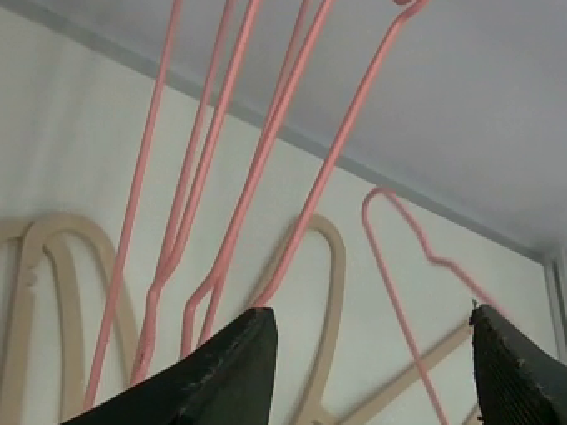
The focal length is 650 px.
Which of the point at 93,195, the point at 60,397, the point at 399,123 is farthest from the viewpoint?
the point at 399,123

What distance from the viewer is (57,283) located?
563 mm

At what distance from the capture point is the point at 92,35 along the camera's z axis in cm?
70.6

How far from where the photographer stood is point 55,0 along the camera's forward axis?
68.8cm

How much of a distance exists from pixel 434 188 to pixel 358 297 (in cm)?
24.0

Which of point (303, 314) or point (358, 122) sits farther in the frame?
point (358, 122)

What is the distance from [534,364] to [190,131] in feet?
2.103

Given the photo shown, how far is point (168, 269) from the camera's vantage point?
0.625 metres

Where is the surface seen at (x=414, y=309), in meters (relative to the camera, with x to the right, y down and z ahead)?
(0.163, 0.121, 0.791)

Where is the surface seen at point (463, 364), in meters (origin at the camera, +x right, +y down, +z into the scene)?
(0.227, 0.193, 0.796)

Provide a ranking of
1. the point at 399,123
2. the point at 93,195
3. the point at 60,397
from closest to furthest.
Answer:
the point at 60,397
the point at 93,195
the point at 399,123

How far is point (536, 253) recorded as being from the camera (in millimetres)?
1010

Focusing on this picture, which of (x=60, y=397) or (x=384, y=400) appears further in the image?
(x=384, y=400)

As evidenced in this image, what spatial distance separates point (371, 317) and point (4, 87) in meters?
0.441

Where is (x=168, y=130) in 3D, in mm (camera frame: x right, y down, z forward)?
(-118, -86, 705)

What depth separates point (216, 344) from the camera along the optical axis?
0.120m

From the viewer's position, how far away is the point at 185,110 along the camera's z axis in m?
0.730

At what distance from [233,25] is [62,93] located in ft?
0.601

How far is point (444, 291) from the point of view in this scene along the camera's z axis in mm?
839

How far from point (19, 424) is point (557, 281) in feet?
2.574

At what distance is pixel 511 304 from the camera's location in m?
0.910

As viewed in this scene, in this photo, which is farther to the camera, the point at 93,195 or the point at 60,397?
the point at 93,195

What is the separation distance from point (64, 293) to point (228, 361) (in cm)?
48.6
